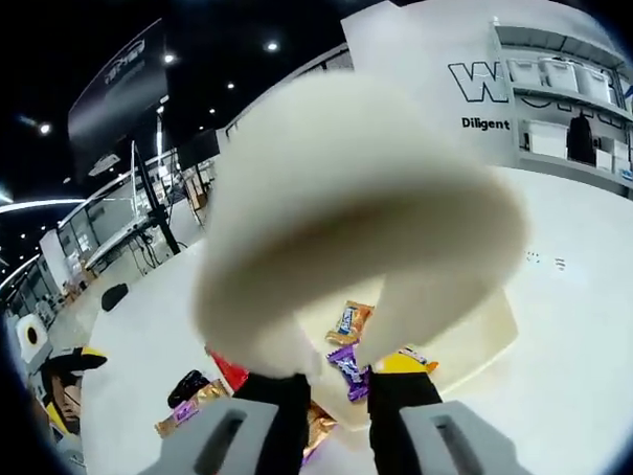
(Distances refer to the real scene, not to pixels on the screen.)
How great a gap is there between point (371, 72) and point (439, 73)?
0.775 m

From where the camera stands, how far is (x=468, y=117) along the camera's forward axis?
1.579 m

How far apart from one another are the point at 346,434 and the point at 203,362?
15.3 cm

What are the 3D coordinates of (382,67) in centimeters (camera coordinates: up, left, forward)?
(191.1, -67.1, 183.2)

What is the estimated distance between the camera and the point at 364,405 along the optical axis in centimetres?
10.7

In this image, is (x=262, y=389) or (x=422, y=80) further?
(x=422, y=80)

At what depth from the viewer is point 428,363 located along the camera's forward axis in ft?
0.382

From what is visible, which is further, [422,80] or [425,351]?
[422,80]

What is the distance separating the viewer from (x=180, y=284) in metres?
0.344

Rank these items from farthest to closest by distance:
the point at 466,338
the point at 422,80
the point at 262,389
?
the point at 422,80
the point at 466,338
the point at 262,389

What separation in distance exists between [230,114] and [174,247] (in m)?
5.080

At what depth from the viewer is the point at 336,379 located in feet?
0.410

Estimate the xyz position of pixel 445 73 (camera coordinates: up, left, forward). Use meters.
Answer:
(1.689, -1.229, 1.472)

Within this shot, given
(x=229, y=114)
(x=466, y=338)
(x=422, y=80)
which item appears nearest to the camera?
(x=466, y=338)

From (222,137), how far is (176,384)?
6.179 meters

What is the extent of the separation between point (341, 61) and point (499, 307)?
12.113ft

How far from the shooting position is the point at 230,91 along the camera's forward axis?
354.2cm

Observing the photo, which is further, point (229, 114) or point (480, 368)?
point (229, 114)

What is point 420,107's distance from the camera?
6.094 ft

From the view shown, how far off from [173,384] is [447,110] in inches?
101.45

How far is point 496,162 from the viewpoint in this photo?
5.175ft

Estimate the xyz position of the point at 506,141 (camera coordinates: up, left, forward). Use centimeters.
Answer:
(98.2, -181.0, 138.8)

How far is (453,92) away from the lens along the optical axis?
1.539m
